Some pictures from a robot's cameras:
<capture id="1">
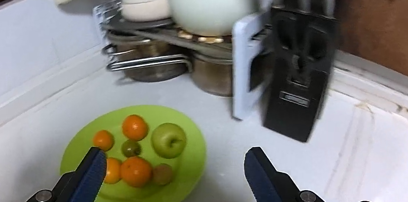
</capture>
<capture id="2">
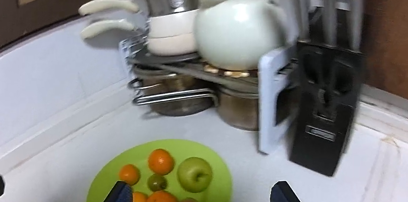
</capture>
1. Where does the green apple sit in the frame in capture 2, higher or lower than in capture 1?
Lower
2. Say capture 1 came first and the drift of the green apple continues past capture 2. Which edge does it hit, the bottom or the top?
The bottom
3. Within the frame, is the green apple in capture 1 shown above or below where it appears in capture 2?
Above
